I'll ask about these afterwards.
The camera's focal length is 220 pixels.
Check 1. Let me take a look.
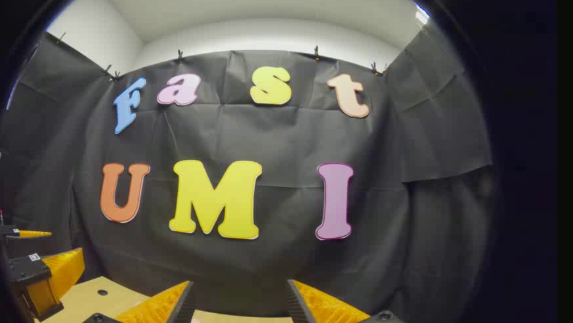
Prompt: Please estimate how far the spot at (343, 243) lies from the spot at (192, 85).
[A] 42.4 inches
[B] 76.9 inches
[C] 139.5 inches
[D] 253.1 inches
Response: A

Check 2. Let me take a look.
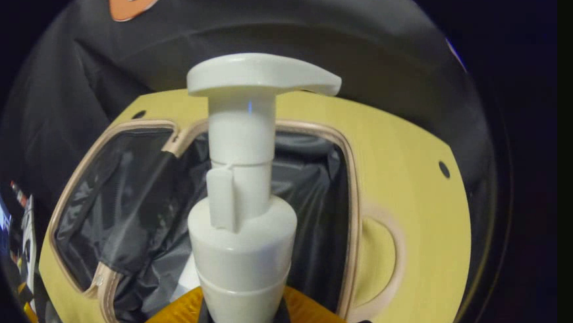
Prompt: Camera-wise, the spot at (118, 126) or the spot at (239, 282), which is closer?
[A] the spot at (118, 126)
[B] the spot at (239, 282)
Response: B

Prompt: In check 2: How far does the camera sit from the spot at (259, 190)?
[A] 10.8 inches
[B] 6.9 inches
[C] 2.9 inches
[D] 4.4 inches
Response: C

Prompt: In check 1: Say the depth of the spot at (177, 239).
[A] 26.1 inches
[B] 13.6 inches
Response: A

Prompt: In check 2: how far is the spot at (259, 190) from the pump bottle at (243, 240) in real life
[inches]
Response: 0.8 inches

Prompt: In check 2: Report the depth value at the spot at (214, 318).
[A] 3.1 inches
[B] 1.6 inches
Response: A

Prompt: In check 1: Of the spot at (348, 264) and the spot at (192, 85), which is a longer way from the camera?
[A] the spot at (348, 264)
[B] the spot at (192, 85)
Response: B

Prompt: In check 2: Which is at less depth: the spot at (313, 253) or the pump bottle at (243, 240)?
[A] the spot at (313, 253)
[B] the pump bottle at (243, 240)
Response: B

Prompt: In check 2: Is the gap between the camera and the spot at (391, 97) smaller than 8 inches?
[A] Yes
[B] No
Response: B

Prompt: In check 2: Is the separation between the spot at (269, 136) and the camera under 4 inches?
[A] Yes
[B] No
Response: A

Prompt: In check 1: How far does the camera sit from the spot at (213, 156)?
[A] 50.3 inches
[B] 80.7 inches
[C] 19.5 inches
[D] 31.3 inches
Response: D

